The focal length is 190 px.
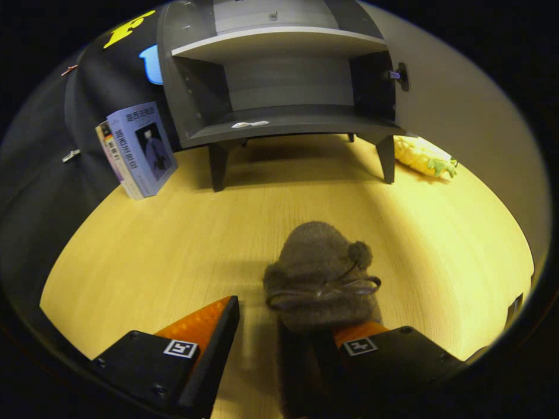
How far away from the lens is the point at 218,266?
0.689 ft

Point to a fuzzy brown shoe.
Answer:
(319, 263)

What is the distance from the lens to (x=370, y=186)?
32.5 centimetres

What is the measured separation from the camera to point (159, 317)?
0.148 m

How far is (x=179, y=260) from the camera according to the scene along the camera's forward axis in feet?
0.720

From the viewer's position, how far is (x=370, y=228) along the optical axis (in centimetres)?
23.9

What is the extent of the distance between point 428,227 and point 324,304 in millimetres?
236

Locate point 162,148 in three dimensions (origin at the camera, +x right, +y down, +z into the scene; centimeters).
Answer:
(-29.3, -18.1, 40.4)

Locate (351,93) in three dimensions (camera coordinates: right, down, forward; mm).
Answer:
(200, -369, 414)

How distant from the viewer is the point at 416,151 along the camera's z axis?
1.105ft

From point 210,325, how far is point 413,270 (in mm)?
214

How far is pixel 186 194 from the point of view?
1.184 ft

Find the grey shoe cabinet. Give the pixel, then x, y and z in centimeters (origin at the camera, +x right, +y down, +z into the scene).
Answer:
[196, 98], at (-14.2, -22.5, 26.2)

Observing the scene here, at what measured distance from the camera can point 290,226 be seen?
0.258m

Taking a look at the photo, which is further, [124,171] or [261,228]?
[124,171]

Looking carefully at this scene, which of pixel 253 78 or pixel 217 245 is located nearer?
pixel 217 245

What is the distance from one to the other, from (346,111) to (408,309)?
15.53 inches

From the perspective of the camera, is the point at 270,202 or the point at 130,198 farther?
the point at 130,198

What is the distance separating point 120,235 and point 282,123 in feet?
1.189

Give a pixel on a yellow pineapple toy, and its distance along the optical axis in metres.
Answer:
(423, 156), 0.327 metres
